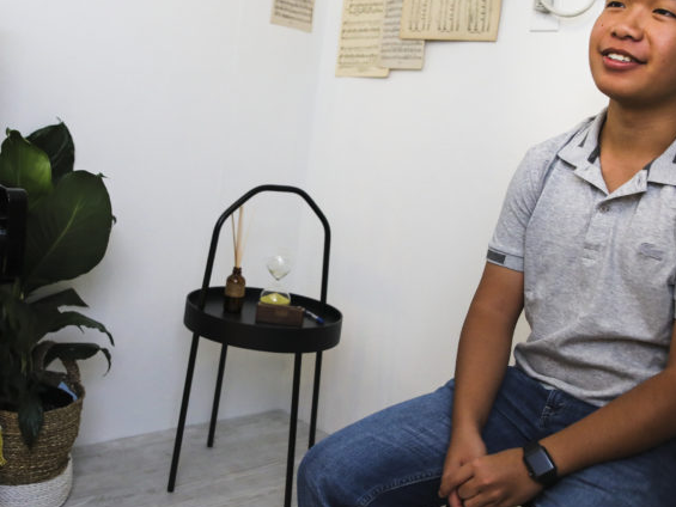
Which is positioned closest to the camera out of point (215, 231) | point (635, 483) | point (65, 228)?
point (635, 483)

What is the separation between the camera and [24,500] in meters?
2.00

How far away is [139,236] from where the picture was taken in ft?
8.05

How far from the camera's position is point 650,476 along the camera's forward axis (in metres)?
1.29

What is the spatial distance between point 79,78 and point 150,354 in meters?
0.88

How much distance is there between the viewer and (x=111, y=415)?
2508 mm

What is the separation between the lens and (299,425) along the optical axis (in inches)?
113

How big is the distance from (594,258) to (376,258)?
1281 mm

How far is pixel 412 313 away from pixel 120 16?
48.4 inches

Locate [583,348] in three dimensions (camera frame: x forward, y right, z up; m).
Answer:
(1.44, 0.41, -0.16)

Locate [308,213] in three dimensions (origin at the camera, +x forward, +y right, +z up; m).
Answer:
(2.91, -0.11, 0.14)

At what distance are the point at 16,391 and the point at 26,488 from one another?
0.79ft

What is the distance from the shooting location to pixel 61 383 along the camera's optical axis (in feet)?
7.08

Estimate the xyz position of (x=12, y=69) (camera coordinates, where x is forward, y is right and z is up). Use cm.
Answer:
(208, -84, 48)

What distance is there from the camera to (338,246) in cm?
280

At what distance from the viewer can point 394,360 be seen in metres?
2.62

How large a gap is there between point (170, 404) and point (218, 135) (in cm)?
88

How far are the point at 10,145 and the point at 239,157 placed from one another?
3.12 ft

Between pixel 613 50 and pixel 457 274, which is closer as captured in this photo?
pixel 613 50

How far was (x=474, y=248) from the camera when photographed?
2382 mm

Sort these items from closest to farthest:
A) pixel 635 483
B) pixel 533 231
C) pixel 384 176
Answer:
pixel 635 483, pixel 533 231, pixel 384 176

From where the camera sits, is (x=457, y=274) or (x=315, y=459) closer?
(x=315, y=459)

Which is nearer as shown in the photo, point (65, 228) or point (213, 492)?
point (65, 228)
